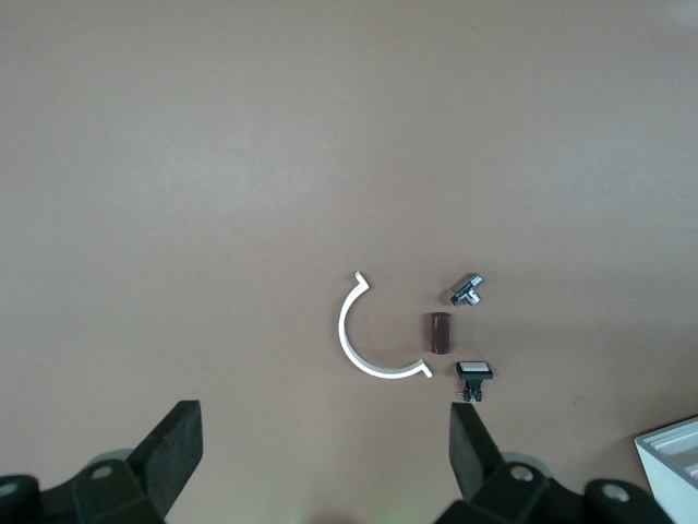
Find the black switch and give the pixel. <474, 374>
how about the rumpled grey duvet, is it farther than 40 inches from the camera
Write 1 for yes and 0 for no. not in the image
The spot at <212, 338> from the spot at <113, 147>, distance? Give it in inches. No need to be exact. 13 inches
Estimate how far from the lens the spot at <189, 247> is. Give it in inches. No need to be exact. 27 inches
